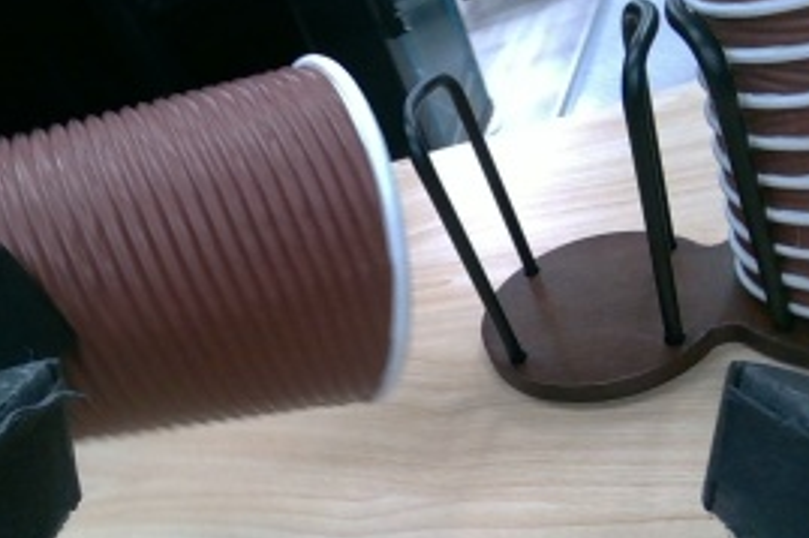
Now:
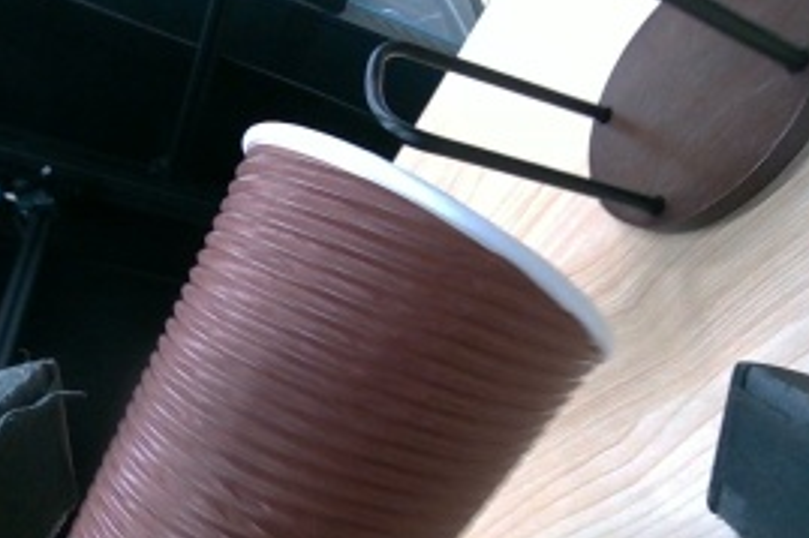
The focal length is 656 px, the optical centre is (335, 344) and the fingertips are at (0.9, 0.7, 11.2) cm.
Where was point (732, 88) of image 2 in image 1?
[624, 321]
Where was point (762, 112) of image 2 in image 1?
[629, 352]
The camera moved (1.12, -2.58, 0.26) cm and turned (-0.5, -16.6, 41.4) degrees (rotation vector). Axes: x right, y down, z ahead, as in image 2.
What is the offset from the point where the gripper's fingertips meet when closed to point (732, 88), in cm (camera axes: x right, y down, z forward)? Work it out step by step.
Same point in image 1: (624, 321)
Lens distortion: small
With the camera's turn undone = (624, 321) rotated by (0.5, 16.6, -41.4) degrees = (760, 18)
Parallax in y = 18 − 88 = -70 px
Pixels from centre = 18 − 344 = -326 px
Depth = (focal length × move down − pixels from centre × move ahead) / parallax = (656 × (-2.58) − (-326) × 0.26) / (-70) = (-1692.48 − (-84.76)) / (-70) = -1607.72 / (-70) = 23.0 cm
Right of the camera ≈ 14.1 cm
Down from the camera ≈ -9.1 cm
From the fingertips = (right, down, depth) − fingertips = (14.1, -9.1, 23.0) − (0.9, 0.7, 11.2) = (13.2, -9.8, 11.8) cm
Between the fingers? no
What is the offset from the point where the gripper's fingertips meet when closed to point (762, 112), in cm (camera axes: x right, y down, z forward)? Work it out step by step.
Same point in image 1: (629, 352)
Lens distortion: small
With the camera's turn undone = (629, 352) rotated by (0.5, 16.6, -41.4) degrees = (792, 40)
Parallax in y = 40 − 112 = -72 px
Pixels from centre = 40 − 344 = -304 px
Depth = (focal length × move down − pixels from centre × move ahead) / parallax = (656 × (-2.58) − (-304) × 0.26) / (-72) = (-1692.48 − (-79.04)) / (-72) = -1613.44 / (-72) = 22.4 cm
Right of the camera ≈ 14.8 cm
Down from the camera ≈ -8.0 cm
From the fingertips = (right, down, depth) − fingertips = (14.8, -8.0, 22.4) − (0.9, 0.7, 11.2) = (13.9, -8.7, 11.2) cm
Between the fingers? no
